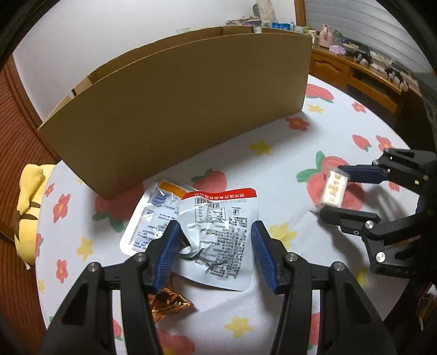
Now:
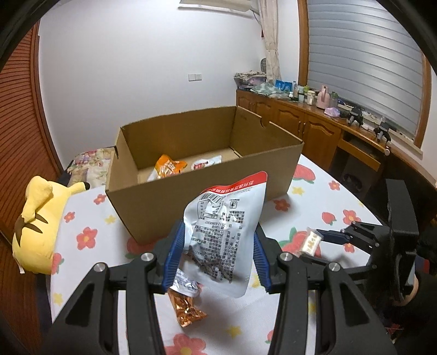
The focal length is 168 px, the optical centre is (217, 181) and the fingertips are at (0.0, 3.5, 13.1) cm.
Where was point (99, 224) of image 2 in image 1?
[72, 188]
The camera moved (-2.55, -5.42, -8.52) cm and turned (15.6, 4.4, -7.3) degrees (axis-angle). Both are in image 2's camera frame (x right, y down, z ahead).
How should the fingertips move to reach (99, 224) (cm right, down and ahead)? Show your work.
In image 1: (72, 188)
Lens distortion: too large to triangulate
Depth ≈ 26.0 cm
Right of the camera ≈ -23.0 cm
Down from the camera ≈ 8.5 cm
From the fingertips = (right, down, depth) - fingertips = (-23.0, 8.5, 26.0) - (0.0, 3.5, 13.1) = (-23.0, 5.0, 12.9) cm
Would closing now pinch that exact spot? no
